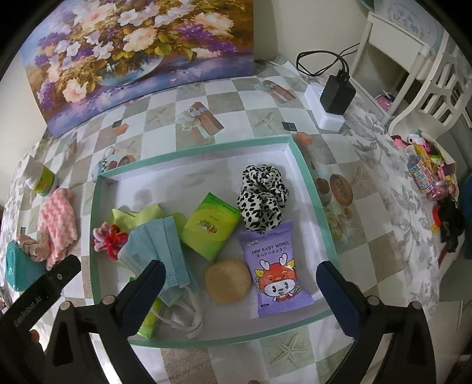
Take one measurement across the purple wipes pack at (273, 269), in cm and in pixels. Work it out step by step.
Real size ~ 4.9 cm
Edges: (251, 275), (295, 264)
Size in the image = sqrt((295 - 251)**2 + (275 - 264)**2) = 45 px
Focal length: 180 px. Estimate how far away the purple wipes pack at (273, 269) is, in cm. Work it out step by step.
Distance = focal length * real size / size in the image = 180 * 4.9 / 45 = 19.6 cm
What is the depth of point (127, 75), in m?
0.27
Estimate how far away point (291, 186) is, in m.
0.24
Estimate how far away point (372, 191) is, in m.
0.24
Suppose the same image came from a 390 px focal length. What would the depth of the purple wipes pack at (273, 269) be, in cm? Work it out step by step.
Distance = focal length * real size / size in the image = 390 * 4.9 / 45 = 42.5 cm
